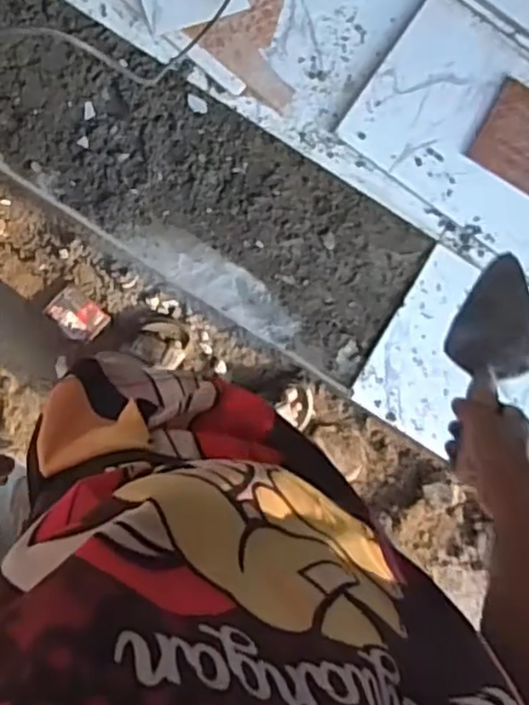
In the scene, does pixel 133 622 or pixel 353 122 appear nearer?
pixel 133 622

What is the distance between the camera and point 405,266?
46.79 inches

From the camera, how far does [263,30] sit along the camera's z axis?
3.500 ft

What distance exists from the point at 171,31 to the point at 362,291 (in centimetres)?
53.5

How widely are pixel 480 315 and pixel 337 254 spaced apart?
1.276 feet

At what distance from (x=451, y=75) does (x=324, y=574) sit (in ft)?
3.276

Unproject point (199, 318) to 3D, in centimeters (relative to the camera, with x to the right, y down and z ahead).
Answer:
(-13.2, -7.6, 135.6)

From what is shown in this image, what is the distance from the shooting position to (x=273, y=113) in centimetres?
109.0

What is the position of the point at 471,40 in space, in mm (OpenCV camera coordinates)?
(347, -530, 1129)

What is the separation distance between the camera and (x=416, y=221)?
46.18 inches

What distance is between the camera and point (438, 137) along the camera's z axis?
1.141 meters

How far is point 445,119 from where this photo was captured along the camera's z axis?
113.6 centimetres

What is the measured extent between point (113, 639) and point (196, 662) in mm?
29

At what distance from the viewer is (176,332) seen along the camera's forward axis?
1.340m

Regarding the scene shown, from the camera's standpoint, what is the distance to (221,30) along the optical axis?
3.396 ft

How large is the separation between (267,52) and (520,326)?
599 millimetres

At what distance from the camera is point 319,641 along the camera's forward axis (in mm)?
308

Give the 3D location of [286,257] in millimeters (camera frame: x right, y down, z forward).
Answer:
(34, -167, 1151)

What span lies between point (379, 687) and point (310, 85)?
0.976m
